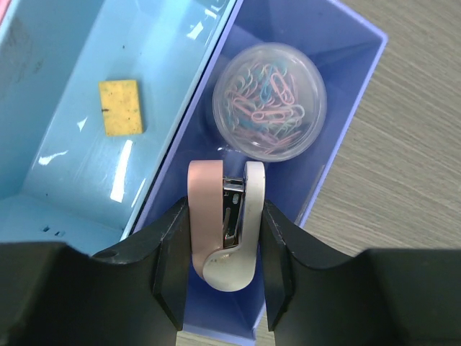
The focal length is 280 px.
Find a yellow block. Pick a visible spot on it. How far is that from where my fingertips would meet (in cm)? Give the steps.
Where the fingertips would meet: at (226, 206), depth ~ 14.9 cm
Yellow block: at (120, 108), depth ~ 16.6 cm
Forward = object depth - fingertip depth = 16.6 - 14.9 = 1.7 cm
Right of the fingertips ~ -6.3 cm
Down from the fingertips ~ -5.6 cm
Total distance = sqrt(forward**2 + right**2 + down**2) = sqrt(1.7**2 + (-6.3)**2 + (-5.6)**2) = 8.6 cm
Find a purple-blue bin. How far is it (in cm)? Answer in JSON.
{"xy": [343, 43], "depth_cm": 15.4}
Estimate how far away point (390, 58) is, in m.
0.219
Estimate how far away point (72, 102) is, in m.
0.173
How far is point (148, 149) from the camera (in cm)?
18.5
